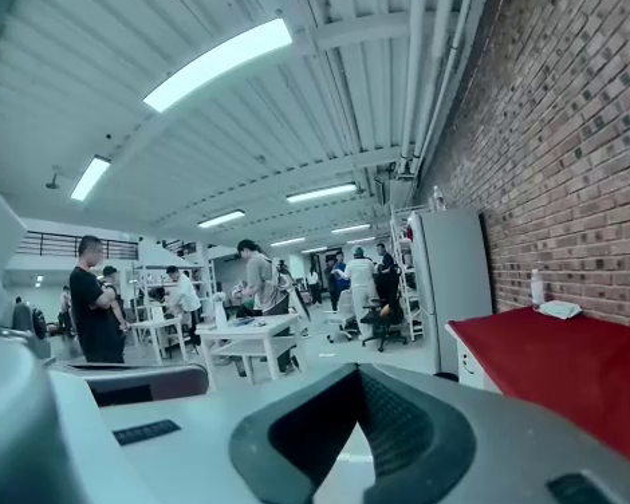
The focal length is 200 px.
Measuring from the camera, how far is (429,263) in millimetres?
1429

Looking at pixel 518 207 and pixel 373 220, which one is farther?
pixel 373 220

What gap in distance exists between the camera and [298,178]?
11.197ft

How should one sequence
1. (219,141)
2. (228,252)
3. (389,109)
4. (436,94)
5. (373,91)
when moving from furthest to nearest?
(228,252) → (219,141) → (389,109) → (373,91) → (436,94)

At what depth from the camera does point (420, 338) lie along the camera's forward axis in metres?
2.445

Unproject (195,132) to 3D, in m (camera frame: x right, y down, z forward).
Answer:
(-1.497, -1.448, 2.197)

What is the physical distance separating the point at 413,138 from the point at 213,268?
4.983 m

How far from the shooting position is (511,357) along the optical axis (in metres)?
0.390

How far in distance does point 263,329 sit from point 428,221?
1.558 metres

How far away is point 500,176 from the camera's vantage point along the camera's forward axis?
3.238ft

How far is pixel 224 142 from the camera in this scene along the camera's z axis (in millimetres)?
2507

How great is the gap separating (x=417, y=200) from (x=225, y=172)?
378.9 cm

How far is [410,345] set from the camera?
2.307 m

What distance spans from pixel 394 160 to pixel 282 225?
2.783 meters

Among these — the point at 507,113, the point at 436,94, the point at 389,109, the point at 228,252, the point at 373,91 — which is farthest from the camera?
the point at 228,252

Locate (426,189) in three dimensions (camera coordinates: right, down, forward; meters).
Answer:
(1.900, -1.135, 3.084)

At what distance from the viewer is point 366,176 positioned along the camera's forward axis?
12.755 feet

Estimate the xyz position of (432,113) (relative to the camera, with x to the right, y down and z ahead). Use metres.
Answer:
(1.108, -1.456, 1.613)

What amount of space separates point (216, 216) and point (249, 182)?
3.456 feet

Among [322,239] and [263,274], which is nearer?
[263,274]

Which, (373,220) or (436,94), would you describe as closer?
(436,94)

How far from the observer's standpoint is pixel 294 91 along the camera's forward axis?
186.7 centimetres

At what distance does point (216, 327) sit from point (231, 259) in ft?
11.368
